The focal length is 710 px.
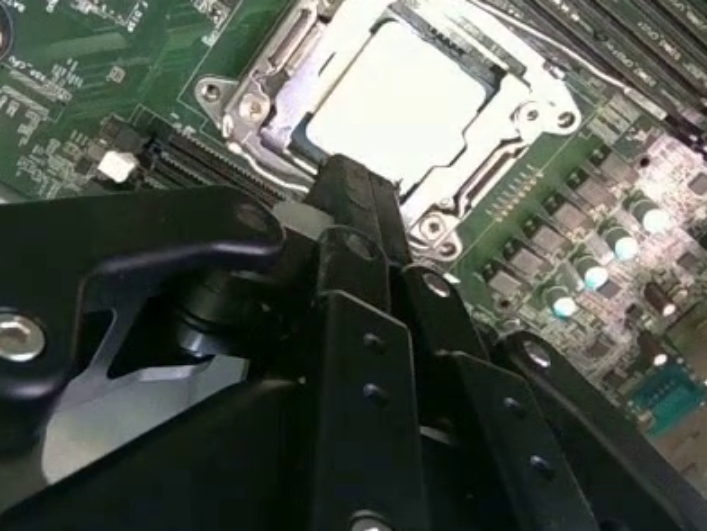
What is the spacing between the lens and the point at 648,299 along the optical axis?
0.857 ft

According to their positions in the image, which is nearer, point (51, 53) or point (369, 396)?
point (369, 396)

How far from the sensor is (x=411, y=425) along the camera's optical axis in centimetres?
8.2

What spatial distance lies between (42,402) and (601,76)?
0.196 meters

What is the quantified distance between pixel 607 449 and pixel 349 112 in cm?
13.3

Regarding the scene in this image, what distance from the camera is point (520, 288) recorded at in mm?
259

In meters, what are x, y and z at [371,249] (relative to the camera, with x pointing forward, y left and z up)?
(0.128, -0.003, 0.003)

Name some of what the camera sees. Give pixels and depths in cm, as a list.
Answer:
- green motherboard [74,8]: 19.5 cm
- cpu [405,105]: 21.1 cm

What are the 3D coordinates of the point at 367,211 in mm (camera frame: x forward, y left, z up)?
(143, -3, 11)

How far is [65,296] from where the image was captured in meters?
0.078

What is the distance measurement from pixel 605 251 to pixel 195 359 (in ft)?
0.599

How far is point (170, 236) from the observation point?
9.7 centimetres

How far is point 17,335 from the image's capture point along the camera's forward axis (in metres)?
0.069

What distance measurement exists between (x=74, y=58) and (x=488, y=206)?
5.46 inches

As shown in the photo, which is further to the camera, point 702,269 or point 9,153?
point 702,269

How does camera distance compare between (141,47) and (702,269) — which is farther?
(702,269)

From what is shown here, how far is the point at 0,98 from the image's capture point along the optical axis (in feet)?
0.676

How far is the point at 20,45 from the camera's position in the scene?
199mm
